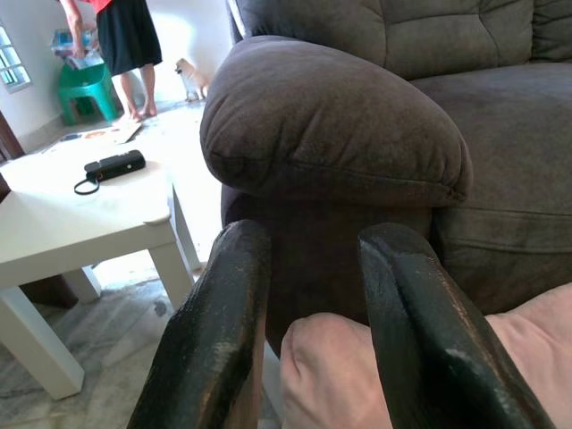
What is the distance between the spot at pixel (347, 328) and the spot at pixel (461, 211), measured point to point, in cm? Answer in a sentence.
Measured in 3D, the distance from the spot at pixel (347, 328) to the spot at pixel (461, 211) is 18.0 centimeters.

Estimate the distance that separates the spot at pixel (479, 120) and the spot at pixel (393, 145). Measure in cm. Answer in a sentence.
From the spot at pixel (479, 120) to the spot at pixel (393, 145) it is 27.6 centimeters.

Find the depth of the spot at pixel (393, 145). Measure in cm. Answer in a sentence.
The depth at the spot at pixel (393, 145) is 30.0 centimeters.

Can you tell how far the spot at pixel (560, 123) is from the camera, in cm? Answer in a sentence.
The spot at pixel (560, 123) is at a depth of 46.1 centimeters.

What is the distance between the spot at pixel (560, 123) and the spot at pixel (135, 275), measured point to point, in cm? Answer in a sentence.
Going straight from the spot at pixel (560, 123) to the spot at pixel (135, 275) covers 100.9 centimeters.

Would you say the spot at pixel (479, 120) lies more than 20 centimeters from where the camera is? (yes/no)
Yes

